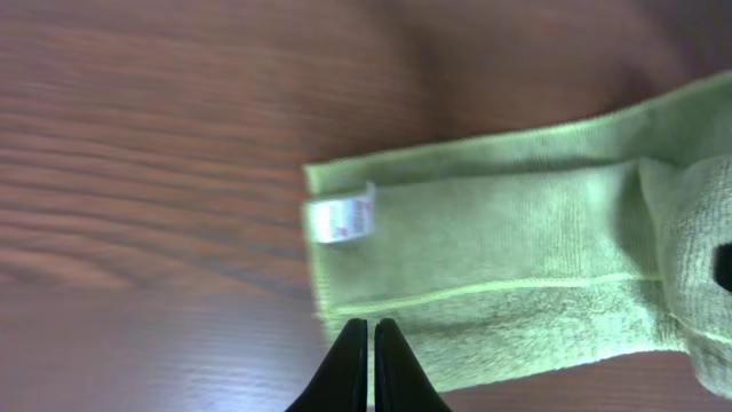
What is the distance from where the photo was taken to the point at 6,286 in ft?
0.621

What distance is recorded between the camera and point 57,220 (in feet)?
0.642

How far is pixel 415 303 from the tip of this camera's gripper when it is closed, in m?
0.105

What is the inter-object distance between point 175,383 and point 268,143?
5.32 inches

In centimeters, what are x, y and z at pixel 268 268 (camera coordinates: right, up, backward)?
(-5.5, -3.3, -20.0)

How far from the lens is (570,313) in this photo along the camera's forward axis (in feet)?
0.655

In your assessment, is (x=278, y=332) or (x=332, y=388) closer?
(x=332, y=388)

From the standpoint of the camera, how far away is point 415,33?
0.227m

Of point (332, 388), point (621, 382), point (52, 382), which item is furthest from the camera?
point (621, 382)

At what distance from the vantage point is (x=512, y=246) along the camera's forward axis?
0.659ft

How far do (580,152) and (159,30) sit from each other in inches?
10.21

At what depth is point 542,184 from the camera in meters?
0.206

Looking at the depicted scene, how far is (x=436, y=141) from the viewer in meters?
0.218

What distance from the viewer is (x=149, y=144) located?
20.5 cm

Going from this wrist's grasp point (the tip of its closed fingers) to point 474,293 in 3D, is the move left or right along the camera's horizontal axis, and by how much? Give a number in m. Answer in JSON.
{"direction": "right", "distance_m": 0.056}

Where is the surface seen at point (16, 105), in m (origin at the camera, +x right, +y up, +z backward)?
(-0.195, 0.055, -0.203)

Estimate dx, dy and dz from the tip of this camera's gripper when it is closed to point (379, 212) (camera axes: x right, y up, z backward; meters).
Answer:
(0.006, 0.030, -0.108)

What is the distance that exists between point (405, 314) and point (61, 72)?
234mm

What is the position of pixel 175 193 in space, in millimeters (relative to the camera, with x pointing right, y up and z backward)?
(-106, 7, -202)

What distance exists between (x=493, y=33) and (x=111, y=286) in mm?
263

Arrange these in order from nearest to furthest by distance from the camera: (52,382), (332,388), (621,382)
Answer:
1. (332,388)
2. (52,382)
3. (621,382)

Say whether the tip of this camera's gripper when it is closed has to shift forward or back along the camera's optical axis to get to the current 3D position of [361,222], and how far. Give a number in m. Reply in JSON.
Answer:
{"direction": "forward", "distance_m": 0.100}

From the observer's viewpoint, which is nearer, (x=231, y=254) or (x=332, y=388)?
(x=332, y=388)

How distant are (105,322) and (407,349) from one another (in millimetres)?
187

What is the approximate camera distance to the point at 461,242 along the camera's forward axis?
20.0 centimetres

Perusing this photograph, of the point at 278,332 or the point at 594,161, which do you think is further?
the point at 594,161

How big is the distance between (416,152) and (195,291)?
5.64 inches
